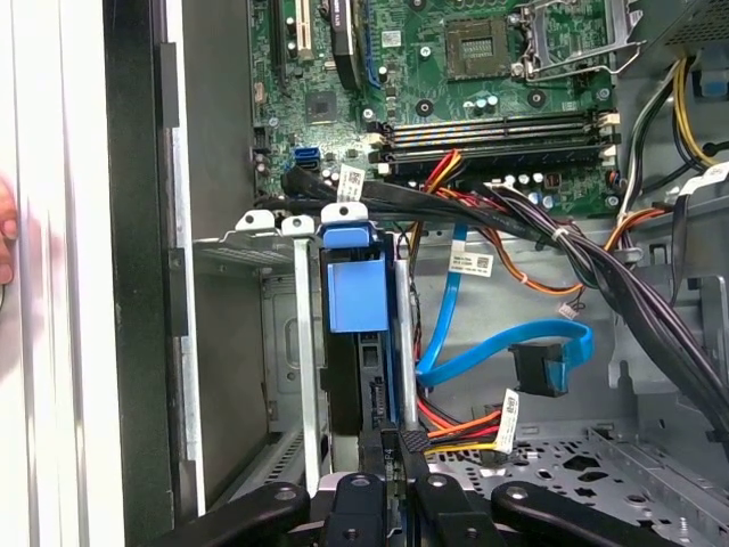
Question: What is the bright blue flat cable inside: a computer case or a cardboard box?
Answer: a computer case

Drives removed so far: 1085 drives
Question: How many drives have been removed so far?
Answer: 1085 drives

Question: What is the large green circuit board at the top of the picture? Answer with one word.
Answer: Motherboard

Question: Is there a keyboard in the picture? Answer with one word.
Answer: No

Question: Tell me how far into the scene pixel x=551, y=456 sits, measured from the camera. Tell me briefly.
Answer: Looks like 274 mm.

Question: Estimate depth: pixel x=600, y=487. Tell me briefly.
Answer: Close to 229 mm.

